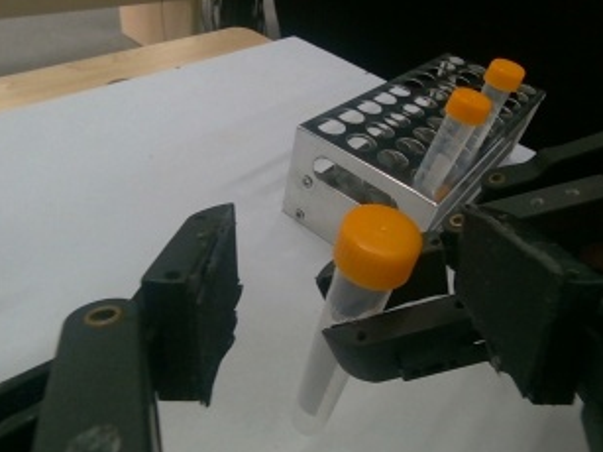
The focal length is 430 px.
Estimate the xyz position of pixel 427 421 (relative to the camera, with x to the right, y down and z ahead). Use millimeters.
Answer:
(66, 103, 222)

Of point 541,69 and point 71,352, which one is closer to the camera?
point 71,352

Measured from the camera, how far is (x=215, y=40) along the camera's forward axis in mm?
587

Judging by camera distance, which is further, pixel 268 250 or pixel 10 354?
pixel 268 250

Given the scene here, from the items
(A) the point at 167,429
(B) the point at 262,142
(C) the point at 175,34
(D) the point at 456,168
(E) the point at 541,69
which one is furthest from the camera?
(C) the point at 175,34

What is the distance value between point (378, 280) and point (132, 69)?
0.48 metres

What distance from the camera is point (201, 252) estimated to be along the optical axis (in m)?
0.08

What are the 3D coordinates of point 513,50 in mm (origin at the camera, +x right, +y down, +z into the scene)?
(462, -384, 925)

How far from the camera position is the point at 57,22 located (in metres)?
2.13

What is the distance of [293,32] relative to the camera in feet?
4.69

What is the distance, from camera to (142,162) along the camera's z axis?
338 millimetres

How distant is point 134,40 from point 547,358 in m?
2.42

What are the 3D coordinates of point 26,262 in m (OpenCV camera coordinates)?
(-0.163, 0.022, 0.252)

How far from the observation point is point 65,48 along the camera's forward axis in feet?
6.36

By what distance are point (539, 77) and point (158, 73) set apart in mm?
824

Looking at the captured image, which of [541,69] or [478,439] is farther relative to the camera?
[541,69]

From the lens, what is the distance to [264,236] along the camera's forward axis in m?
0.30

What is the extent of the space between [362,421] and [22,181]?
276mm

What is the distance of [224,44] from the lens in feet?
1.91

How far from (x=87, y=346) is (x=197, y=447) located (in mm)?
158

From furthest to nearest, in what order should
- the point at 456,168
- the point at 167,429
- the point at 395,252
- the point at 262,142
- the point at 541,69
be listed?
the point at 541,69, the point at 262,142, the point at 456,168, the point at 167,429, the point at 395,252

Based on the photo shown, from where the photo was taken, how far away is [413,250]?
0.344ft

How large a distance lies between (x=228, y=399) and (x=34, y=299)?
0.403 feet
